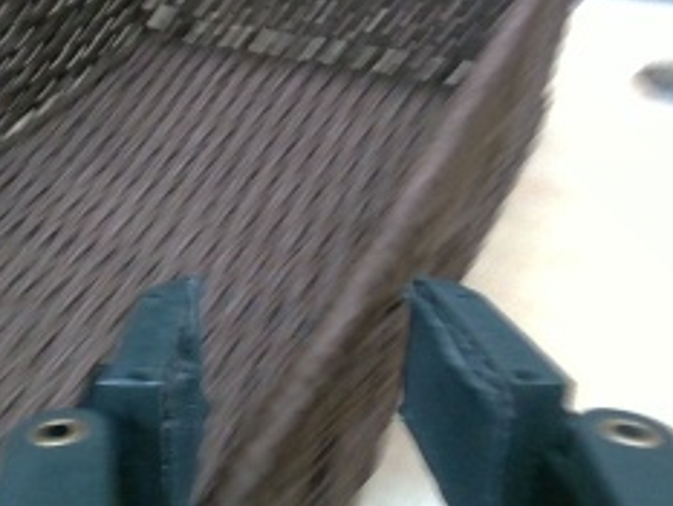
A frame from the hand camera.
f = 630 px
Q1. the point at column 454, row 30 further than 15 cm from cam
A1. yes

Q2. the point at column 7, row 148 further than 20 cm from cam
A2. yes

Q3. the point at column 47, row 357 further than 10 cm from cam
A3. yes

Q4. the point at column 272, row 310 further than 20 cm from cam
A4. yes

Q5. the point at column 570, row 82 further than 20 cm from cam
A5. yes

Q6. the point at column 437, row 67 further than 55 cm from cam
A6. no

